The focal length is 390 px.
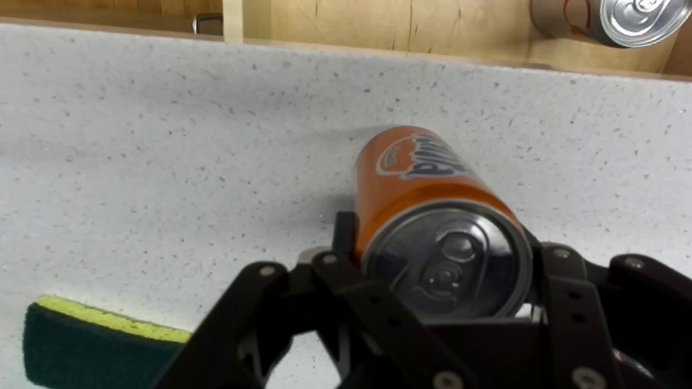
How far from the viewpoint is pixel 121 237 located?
0.803 ft

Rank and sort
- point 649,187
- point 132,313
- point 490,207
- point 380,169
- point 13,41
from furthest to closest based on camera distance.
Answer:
point 132,313 → point 649,187 → point 13,41 → point 380,169 → point 490,207

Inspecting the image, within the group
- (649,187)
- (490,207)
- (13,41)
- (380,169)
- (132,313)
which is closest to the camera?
(490,207)

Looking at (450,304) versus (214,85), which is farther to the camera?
(214,85)

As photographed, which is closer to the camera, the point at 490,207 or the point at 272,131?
the point at 490,207

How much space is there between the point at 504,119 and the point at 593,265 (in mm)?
104

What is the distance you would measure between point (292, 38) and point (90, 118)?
181 mm

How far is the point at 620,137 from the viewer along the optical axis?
0.212 m

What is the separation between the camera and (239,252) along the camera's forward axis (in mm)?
248

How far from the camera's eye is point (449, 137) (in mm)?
214

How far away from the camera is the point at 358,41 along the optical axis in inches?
13.38

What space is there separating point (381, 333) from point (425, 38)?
12.07 inches

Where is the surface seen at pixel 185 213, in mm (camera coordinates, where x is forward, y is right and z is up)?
(237, -99, -14)

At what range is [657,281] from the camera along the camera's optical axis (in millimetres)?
108

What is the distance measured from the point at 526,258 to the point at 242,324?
0.091m

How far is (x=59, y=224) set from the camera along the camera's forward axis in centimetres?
24.1

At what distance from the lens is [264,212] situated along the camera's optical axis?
0.235 m

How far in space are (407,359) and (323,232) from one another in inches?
6.65

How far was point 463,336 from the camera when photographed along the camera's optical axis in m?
0.090

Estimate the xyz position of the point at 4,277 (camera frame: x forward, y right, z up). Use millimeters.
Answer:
(259, -227, -58)

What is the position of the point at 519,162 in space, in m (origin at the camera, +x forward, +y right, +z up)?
(0.220, 0.095, 0.015)

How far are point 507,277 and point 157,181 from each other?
0.193m

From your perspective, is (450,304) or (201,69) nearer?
(450,304)
